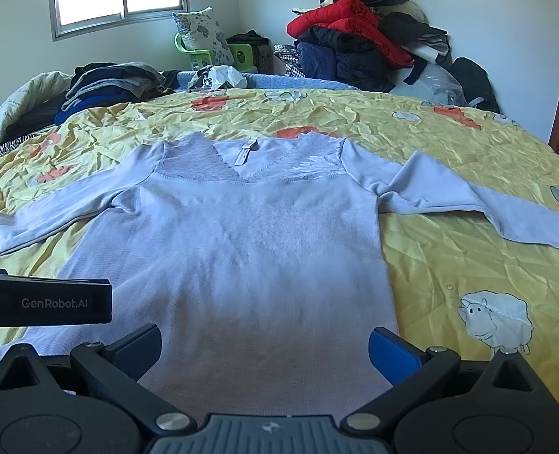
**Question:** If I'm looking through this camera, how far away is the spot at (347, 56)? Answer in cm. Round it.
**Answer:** The camera is 142 centimetres from the spot at (347, 56).

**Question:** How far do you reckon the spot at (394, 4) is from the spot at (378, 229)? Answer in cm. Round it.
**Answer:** Straight line: 183 centimetres.

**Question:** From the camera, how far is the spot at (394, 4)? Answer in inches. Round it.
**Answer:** The camera is 57 inches from the spot at (394, 4).

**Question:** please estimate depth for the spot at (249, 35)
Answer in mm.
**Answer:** The depth is 2395 millimetres.

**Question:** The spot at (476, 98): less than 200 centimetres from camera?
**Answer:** yes

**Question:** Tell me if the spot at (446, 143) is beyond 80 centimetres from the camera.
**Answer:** no

